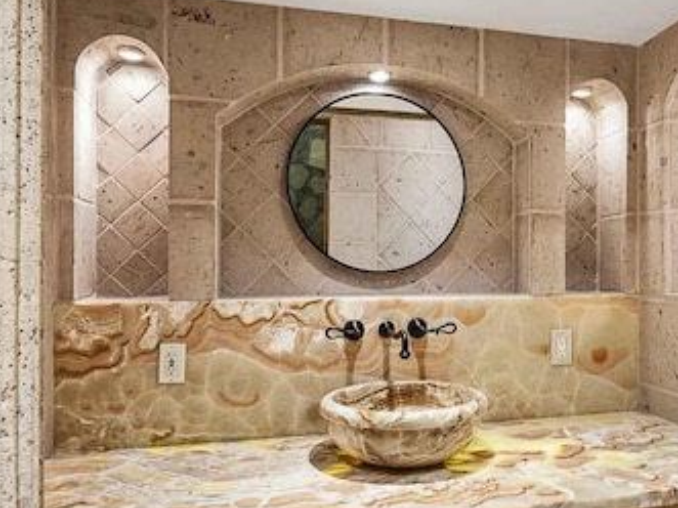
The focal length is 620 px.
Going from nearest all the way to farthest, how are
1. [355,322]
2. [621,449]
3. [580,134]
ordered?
[621,449], [355,322], [580,134]

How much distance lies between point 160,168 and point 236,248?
359 millimetres

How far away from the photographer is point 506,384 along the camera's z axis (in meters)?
2.04

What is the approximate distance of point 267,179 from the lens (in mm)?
2195

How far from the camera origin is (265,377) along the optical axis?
6.41ft

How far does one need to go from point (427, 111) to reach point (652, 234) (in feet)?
2.96

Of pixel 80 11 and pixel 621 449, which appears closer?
pixel 621 449

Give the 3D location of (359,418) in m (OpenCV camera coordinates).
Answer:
(0.05, 0.40, 1.48)

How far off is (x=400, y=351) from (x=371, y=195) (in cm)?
57

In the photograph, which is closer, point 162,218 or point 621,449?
point 621,449

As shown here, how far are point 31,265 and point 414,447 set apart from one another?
872 millimetres

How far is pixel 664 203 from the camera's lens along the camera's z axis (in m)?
2.02

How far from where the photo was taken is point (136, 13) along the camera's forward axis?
2007 mm

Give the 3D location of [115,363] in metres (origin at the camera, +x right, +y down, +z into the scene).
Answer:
(-0.64, 0.33, 1.91)

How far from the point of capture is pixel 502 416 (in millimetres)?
2027

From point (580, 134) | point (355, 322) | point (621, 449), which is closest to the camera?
point (621, 449)

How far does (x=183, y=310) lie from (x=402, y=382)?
700 millimetres

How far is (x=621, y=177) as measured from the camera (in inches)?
86.5

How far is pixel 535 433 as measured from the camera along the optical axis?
186 cm

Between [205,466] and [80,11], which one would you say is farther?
[80,11]

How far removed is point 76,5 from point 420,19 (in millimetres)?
1011

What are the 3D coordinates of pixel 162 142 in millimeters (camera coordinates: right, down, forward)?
(-561, -357, 2213)

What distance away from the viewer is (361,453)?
1.50 meters
